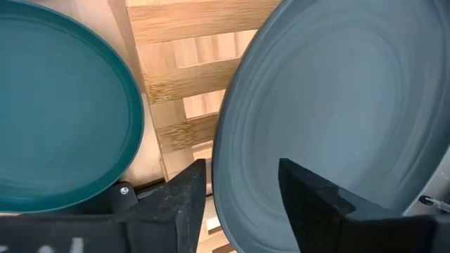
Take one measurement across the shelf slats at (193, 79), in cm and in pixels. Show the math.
Actual size ~ 1.4 cm
Endpoints: (191, 67), (196, 94)
Size in the image = sqrt((196 - 191)**2 + (94 - 67)**2) = 27 px
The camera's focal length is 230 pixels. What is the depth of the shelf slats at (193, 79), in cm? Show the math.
Distance from the camera = focal length * actual size / size in the image = 230 * 1.4 / 27 = 11.9 cm
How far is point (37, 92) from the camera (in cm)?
22.6
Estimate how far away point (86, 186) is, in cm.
25.8
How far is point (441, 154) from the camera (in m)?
0.172
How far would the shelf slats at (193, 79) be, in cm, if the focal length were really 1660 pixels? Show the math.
Distance from the camera = focal length * actual size / size in the image = 1660 * 1.4 / 27 = 86.1 cm
